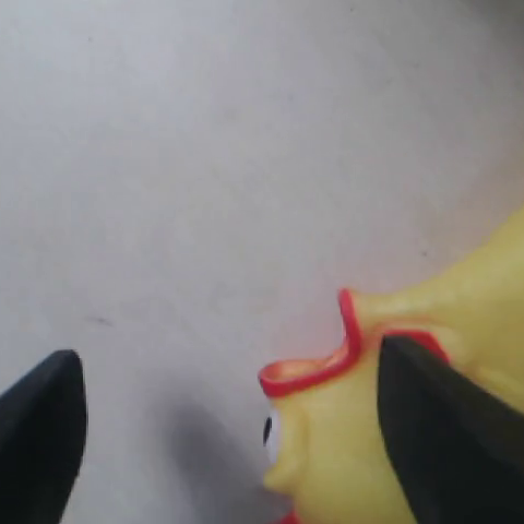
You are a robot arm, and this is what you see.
Input: sideways offset the slim rubber chicken vs gripper
In mm, please. A rough figure will do.
Output: right: 55 mm
Input: In the robot's wrist image, does the tool tip move up or down to aim at the slim rubber chicken?
Output: up
